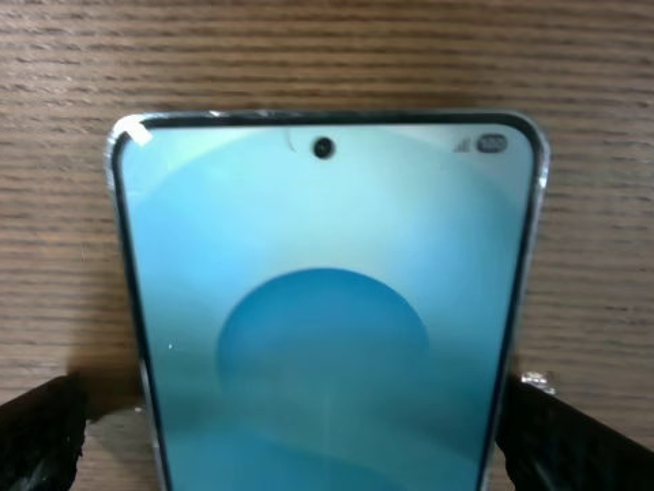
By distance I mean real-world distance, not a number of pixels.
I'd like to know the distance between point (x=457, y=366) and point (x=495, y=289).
around 1.7 cm
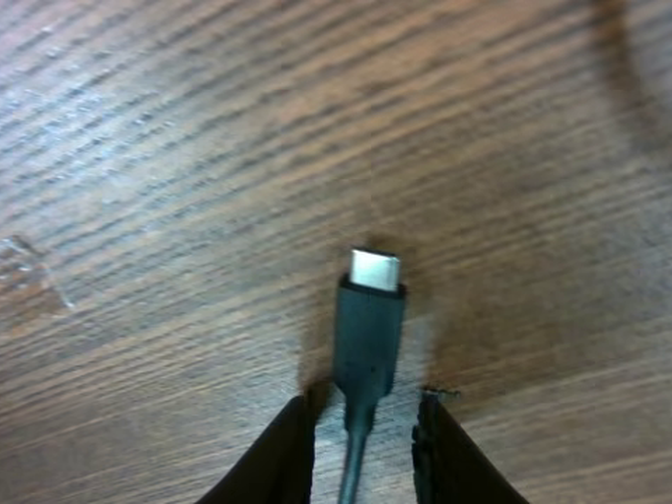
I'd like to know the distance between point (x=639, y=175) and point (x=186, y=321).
around 8.6 cm
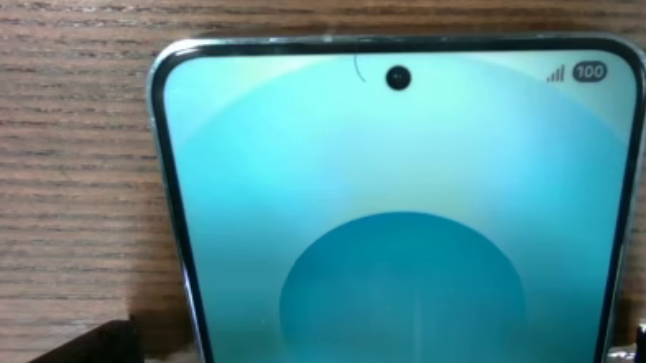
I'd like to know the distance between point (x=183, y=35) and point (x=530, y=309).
around 7.0 cm
